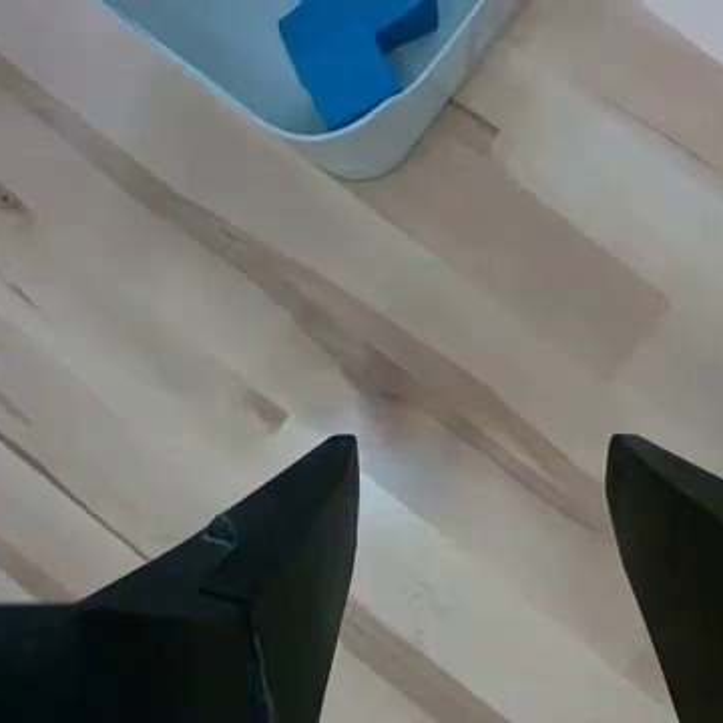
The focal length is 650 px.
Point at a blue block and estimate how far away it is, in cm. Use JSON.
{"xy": [334, 53], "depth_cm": 23.6}
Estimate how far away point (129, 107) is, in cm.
27.5
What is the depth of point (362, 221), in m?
0.27
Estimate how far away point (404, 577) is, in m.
0.27
